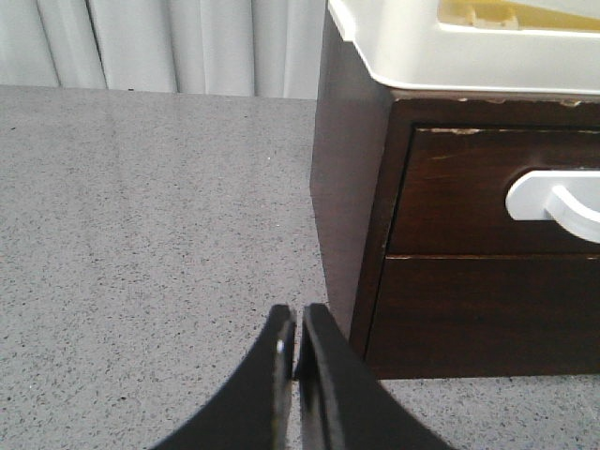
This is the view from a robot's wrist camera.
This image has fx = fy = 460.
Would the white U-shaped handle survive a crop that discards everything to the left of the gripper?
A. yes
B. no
A
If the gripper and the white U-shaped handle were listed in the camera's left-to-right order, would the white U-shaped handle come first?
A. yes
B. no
B
